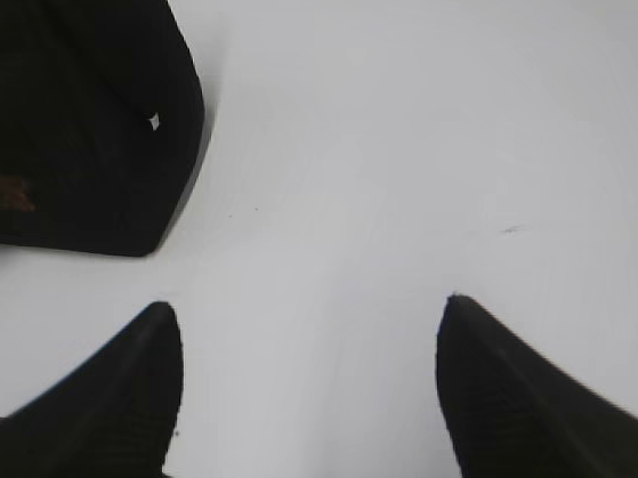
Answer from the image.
[INFO] Euclidean distance the surface at 599,14 to the surface at 563,63 (cm): 7.4
[INFO] Euclidean distance the surface at 162,446 to the surface at 50,8 (cm): 25.3
[INFO] Euclidean distance the surface at 624,32 to the surface at 484,29 (cm): 11.6
